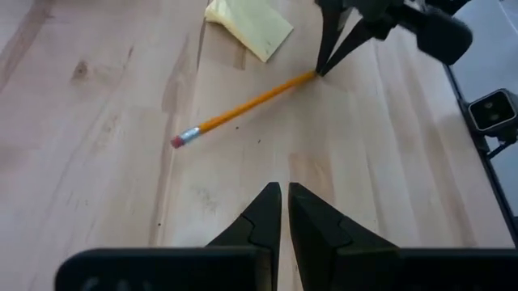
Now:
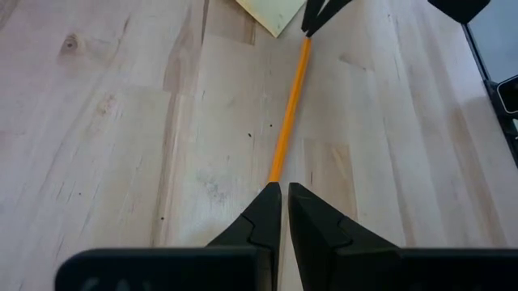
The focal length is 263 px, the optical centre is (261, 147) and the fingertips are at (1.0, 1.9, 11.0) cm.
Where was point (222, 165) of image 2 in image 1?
[215, 176]
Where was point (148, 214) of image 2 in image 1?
[146, 221]
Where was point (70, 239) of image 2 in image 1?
[76, 243]
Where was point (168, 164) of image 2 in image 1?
[165, 176]
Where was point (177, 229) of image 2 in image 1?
[173, 234]
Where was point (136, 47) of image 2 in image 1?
[139, 72]
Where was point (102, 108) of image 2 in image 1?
[108, 126]
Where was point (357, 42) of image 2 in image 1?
[340, 67]
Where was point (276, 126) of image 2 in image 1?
[264, 142]
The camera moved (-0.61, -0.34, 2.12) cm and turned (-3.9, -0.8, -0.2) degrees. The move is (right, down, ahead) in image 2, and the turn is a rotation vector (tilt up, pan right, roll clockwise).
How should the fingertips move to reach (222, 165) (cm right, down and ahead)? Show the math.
Match in image 1: (215, 176)
Lens distortion: small
With the camera's turn undone = (215, 176) rotated by (3.9, 0.8, 0.2) degrees = (219, 158)
Parallax in y = 158 − 165 = -7 px, too small to triangulate
Depth by eye ≈ 17.7 cm
Right of the camera = (x − centre x) × depth ÷ focal length = (222 − 261) × 17.7 ÷ 263 = -2.6 cm
Down from the camera = (y − centre y) × depth ÷ focal length = (165 − 147) × 17.7 ÷ 263 = 1.2 cm
Offset = (right, down, depth) − fingertips = (-2.6, 1.2, 17.7) − (1.0, 1.9, 11.0) = (-3.6, -0.7, 6.7) cm
Would closing now pinch that exact spot? no
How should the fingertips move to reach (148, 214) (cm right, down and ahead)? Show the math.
Match in image 1: (146, 221)
Lens distortion: small
With the camera's turn undone = (146, 221) rotated by (3.9, 0.8, 0.2) degrees = (152, 201)
Parallax in y = 201 − 214 = -13 px
Pixels from centre = 201 − 147 = 54 px
Depth = (focal length × move down − pixels from centre × move ahead) ÷ parallax = (263 × (-0.34) − 54 × 2.12) ÷ (-13) = (-89.42 − 114.48) ÷ (-13) = -203.9 ÷ (-13) = 15.7 cm
Right of the camera = (x − centre x) × depth ÷ focal length = (148 − 261) × 15.7 ÷ 263 = -6.7 cm
Down from the camera = (y − centre y) × depth ÷ focal length = (214 − 147) × 15.7 ÷ 263 = 4.0 cm
Offset = (right, down, depth) − fingertips = (-6.7, 4.0, 15.7) − (1.0, 1.9, 11.0) = (-7.7, 2.1, 4.7) cm
Would closing now pinch that exact spot? no
